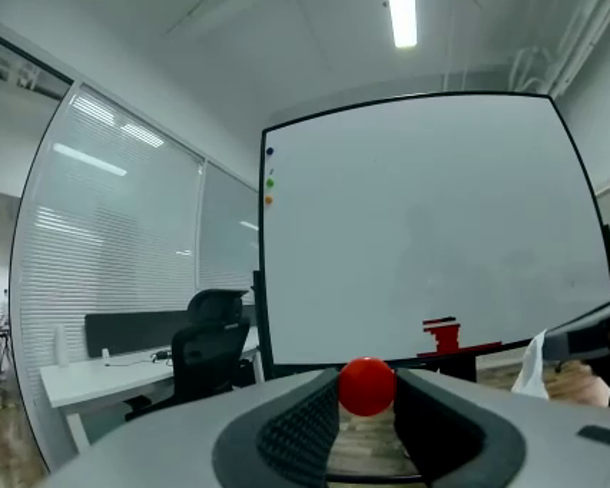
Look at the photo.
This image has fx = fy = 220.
Work out how far the surface at (315, 208) is from the small red round magnet seen at (367, 388). Measure in cm. Tell me briefly.
Somewhere around 63.9 centimetres.
Quick check: how far is the surface at (564, 244) from the surface at (491, 85) (cm)? Tell me briefly.
Straight line: 322.9 centimetres.
Need depth of the small red round magnet seen at (367, 388) from the camera. Measure in cm. Tell me briefly.
Estimated at 9.4 centimetres.
